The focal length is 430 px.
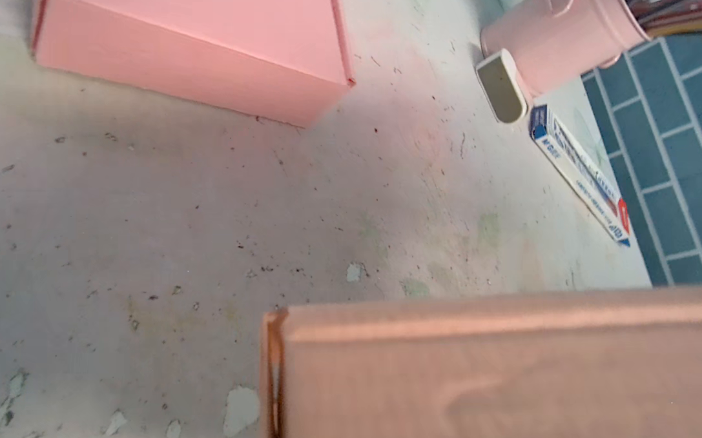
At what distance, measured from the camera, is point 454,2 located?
0.480m

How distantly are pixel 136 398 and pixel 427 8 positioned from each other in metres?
0.403

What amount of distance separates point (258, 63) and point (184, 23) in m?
0.040

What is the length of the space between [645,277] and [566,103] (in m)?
0.233

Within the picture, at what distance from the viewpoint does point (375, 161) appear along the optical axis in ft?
1.012

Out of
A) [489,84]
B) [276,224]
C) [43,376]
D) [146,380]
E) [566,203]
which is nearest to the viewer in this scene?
[43,376]

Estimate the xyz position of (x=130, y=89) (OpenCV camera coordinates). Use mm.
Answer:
(-106, -58, 192)

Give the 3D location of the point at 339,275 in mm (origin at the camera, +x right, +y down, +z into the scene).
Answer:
(-9, 31, 254)

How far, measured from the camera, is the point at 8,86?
155 millimetres

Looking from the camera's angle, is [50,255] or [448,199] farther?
[448,199]

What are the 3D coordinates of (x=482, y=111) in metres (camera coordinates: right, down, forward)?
(0.121, -0.096, 0.447)

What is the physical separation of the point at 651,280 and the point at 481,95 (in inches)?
16.82

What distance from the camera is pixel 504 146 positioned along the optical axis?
457mm

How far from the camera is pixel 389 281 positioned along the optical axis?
282 millimetres

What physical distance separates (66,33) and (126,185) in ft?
0.200

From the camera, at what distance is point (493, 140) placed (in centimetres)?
44.5

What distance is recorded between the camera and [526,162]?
48.4 centimetres

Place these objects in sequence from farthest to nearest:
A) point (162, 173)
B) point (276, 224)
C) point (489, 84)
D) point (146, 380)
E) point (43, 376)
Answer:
point (489, 84)
point (276, 224)
point (162, 173)
point (146, 380)
point (43, 376)

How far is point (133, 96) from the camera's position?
0.631 feet

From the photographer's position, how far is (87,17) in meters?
0.151

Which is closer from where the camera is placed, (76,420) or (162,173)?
(76,420)

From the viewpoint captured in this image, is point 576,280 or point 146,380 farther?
point 576,280

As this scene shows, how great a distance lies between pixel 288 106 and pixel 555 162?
38.1 cm
